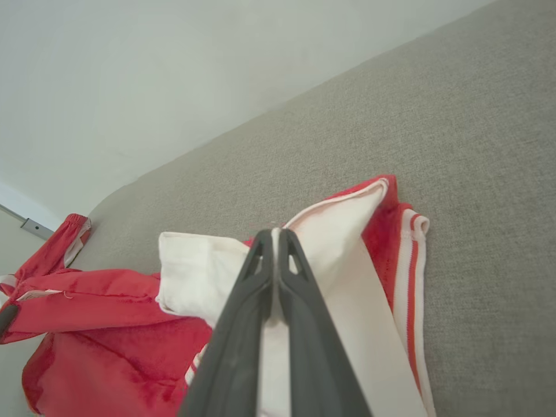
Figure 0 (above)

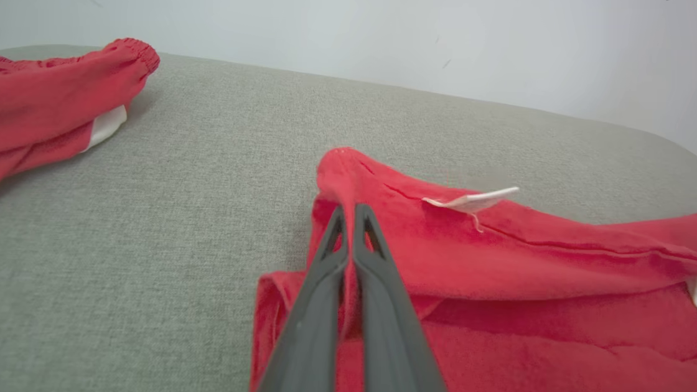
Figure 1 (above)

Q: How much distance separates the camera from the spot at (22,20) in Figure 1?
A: 38.8 centimetres.
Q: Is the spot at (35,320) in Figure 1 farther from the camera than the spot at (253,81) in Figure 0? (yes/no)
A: No.
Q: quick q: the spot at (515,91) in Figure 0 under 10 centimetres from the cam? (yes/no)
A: No.
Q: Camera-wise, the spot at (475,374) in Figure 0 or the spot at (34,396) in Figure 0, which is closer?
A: The spot at (475,374) in Figure 0.
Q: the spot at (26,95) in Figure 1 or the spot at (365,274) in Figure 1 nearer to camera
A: The spot at (365,274) in Figure 1.
